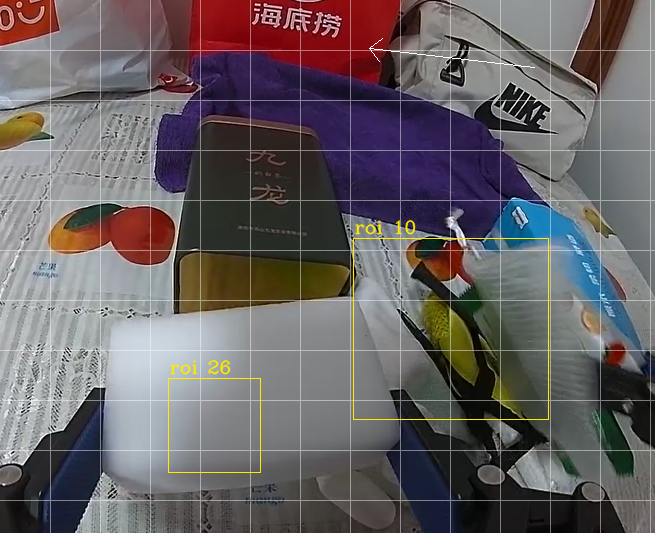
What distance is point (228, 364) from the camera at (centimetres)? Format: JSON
{"value_cm": 10.3}
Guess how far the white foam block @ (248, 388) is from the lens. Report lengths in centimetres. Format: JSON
{"value_cm": 9.9}
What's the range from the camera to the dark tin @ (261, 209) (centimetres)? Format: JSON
{"value_cm": 17.8}
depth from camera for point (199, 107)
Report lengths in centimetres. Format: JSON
{"value_cm": 28.1}
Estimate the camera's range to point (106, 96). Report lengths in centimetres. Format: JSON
{"value_cm": 33.5}
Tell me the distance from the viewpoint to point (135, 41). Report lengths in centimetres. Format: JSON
{"value_cm": 30.3}
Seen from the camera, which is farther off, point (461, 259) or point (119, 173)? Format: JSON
{"value": "point (461, 259)"}
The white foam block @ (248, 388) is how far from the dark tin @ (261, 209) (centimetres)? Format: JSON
{"value_cm": 9.9}
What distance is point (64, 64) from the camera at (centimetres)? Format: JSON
{"value_cm": 26.6}
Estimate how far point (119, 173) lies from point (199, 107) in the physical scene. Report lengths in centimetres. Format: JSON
{"value_cm": 8.1}
